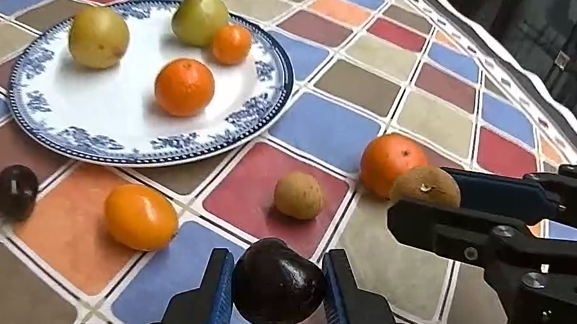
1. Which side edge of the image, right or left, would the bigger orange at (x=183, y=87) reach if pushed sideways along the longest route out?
right
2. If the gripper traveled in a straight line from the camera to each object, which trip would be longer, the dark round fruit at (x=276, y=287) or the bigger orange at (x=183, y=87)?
the bigger orange
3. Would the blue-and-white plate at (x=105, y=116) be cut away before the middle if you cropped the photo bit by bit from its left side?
yes
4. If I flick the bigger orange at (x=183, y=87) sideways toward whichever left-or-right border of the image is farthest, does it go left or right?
right
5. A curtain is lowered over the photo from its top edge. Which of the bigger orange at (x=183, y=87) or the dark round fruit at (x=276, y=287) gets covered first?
the bigger orange
